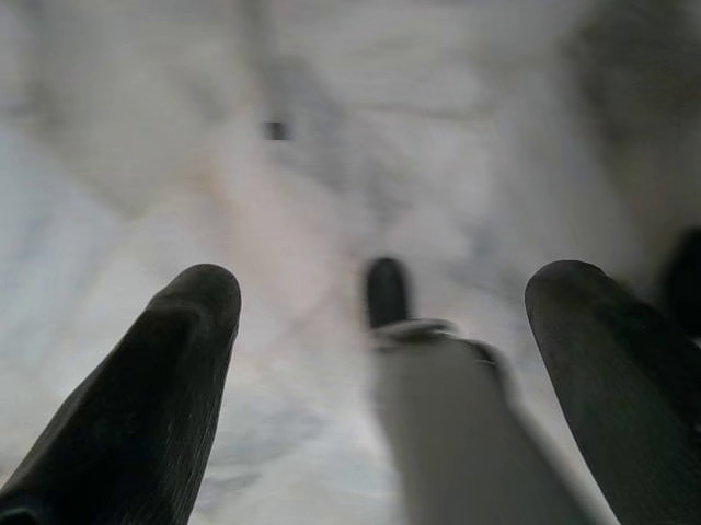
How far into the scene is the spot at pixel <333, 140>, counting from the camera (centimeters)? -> ~59.6 centimeters
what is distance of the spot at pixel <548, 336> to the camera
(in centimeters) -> ~9.6 centimeters
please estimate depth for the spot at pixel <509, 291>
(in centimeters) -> ~63.2 centimeters
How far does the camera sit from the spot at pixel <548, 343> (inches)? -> ~3.8 inches
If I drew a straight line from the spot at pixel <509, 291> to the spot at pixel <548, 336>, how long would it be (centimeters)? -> ~56.3 centimeters
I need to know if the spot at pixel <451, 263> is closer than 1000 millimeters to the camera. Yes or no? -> Yes
